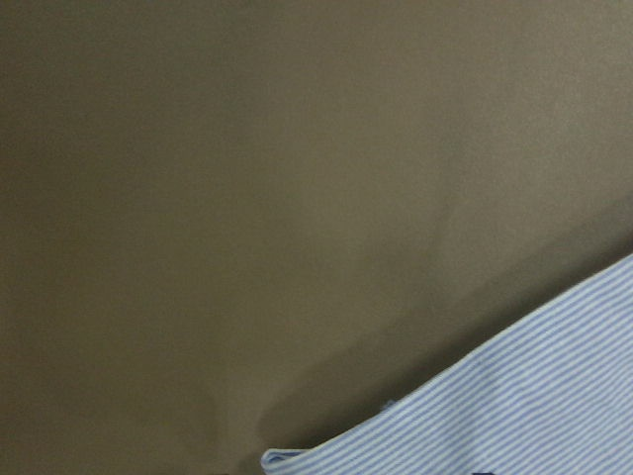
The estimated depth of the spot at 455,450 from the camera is 154 mm.
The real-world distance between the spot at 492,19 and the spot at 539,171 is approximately 62 mm.
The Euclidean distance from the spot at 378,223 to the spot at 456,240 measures 30 mm.
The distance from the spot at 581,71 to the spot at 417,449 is 155 mm.
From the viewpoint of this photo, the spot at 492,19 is 178 mm away.
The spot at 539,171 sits 177 mm from the camera.
